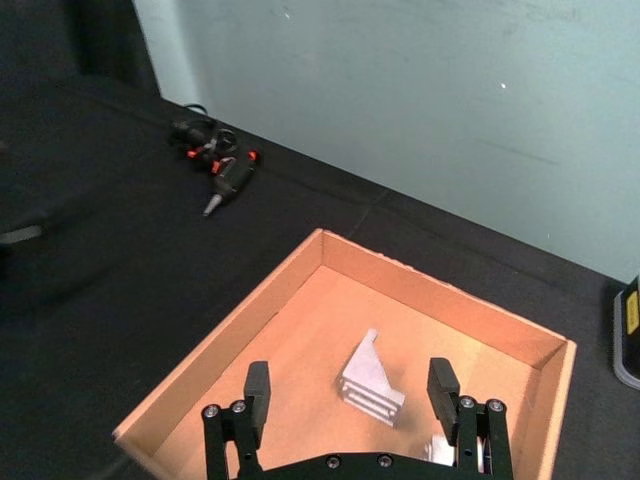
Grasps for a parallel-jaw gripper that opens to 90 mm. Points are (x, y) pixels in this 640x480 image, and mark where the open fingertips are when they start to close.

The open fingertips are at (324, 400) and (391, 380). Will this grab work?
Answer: Yes

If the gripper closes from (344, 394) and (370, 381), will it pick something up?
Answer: No

